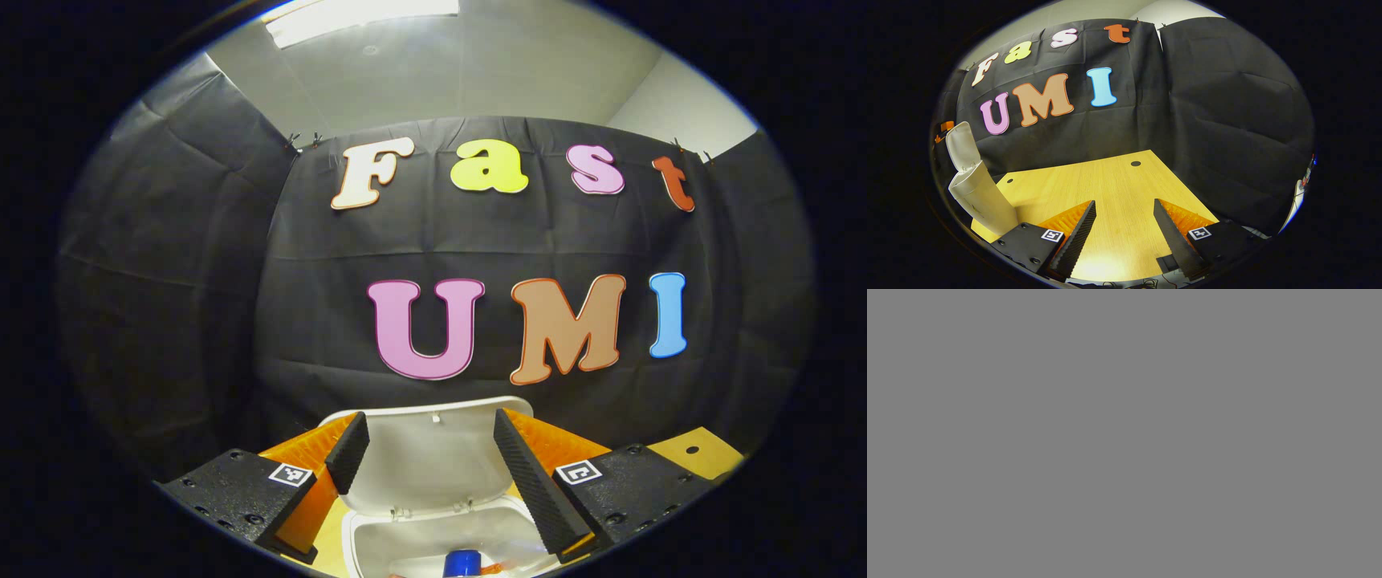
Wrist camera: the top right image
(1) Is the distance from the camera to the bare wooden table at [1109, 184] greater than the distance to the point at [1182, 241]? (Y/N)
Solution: Y
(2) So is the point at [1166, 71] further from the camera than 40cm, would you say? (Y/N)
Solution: Y
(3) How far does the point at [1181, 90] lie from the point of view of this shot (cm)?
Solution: roughly 76.5cm
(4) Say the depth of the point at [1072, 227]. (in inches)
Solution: roughly 3.5in
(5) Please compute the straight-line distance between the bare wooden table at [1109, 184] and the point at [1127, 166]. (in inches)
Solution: roughly 7.8in
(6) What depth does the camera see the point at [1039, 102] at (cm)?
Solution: roughly 64.8cm
